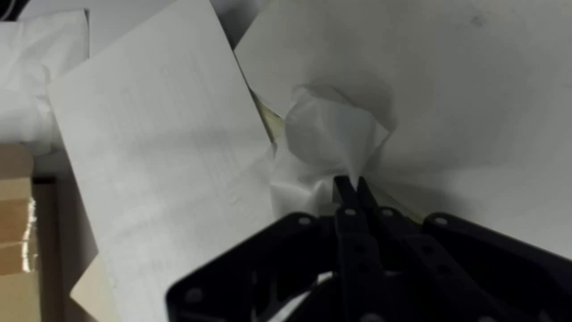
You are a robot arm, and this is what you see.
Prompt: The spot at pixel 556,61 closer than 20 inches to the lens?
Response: Yes.

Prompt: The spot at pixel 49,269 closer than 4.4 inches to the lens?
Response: No.

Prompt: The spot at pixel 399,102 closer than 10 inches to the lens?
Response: Yes.

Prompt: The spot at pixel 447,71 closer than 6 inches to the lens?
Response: No.

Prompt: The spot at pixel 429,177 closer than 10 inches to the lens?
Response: Yes.

